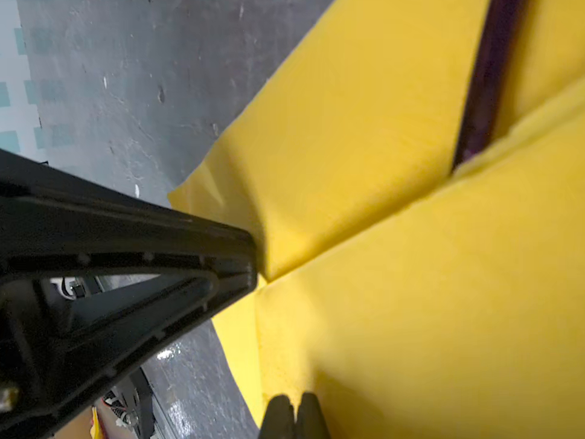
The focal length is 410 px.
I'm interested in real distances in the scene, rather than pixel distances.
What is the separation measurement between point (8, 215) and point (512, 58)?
10.2 cm

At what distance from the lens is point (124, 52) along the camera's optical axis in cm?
18.6

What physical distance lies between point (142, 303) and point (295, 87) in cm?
7.6

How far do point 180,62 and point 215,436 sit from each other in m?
0.17

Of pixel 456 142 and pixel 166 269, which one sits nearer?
pixel 456 142

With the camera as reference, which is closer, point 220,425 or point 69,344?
point 69,344

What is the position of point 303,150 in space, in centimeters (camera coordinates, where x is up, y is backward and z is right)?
(1.6, -9.6, 0.3)

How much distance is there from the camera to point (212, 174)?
13.6 centimetres

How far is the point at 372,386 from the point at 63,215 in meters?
0.08

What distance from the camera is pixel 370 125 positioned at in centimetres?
7.8

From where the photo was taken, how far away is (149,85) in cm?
17.0

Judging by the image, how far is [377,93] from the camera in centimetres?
7.5

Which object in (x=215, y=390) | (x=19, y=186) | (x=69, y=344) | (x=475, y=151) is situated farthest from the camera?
(x=215, y=390)

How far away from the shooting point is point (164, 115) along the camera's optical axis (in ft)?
0.54

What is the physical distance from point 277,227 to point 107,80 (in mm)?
159

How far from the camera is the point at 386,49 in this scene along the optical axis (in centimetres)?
7.1

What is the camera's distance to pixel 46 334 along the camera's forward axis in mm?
114

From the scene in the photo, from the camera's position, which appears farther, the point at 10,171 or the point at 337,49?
the point at 10,171

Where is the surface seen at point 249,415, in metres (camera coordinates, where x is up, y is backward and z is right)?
(-0.074, -0.170, -0.018)

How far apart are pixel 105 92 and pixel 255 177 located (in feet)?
0.52

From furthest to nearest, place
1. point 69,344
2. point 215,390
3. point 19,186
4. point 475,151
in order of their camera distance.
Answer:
point 215,390, point 69,344, point 19,186, point 475,151

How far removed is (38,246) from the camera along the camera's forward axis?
8.7cm

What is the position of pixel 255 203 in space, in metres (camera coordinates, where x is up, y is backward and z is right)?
(0.005, -0.119, -0.011)
